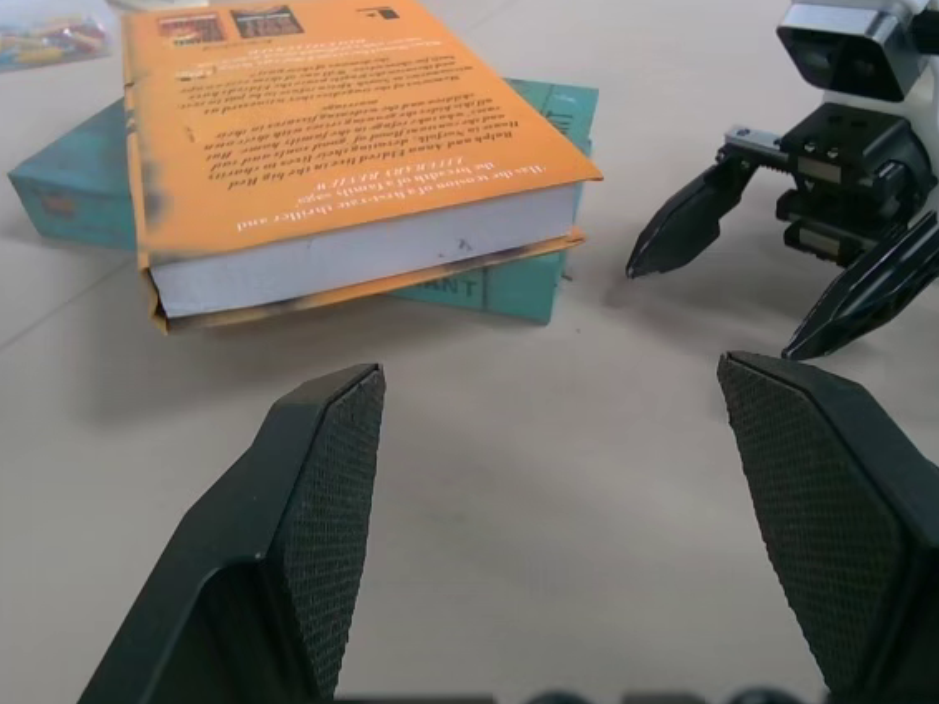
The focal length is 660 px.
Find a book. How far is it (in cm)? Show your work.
Pixel: (324, 146)
Edges: (130, 172), (555, 130)
Span in the image = √((555 − 130)² + (172 − 130)²) = 427 px
Real span ≈ 15.1 cm
Distance from the camera = focal length × real span ÷ span in the image = 660 × 15.1 ÷ 427 = 23.3 cm
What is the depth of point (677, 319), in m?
0.26
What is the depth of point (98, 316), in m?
0.24
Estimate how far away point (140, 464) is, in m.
0.20
